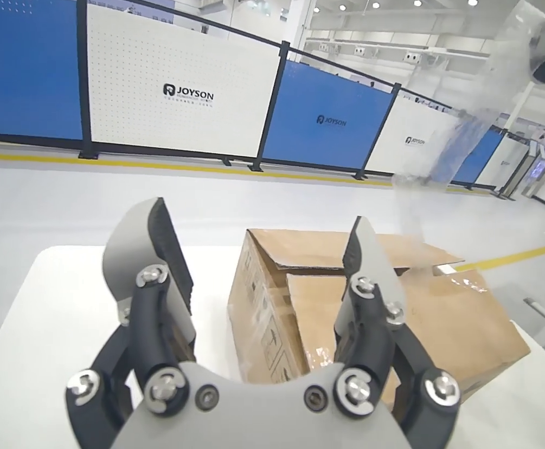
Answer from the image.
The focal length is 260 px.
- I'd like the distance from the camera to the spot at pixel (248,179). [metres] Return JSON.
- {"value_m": 2.371}
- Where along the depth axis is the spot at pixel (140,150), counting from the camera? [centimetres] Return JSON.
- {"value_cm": 207.2}
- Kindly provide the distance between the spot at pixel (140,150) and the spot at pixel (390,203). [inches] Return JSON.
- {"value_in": 97.5}
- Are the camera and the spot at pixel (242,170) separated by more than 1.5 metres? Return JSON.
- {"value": true}
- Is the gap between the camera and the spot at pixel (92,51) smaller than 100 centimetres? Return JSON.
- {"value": false}
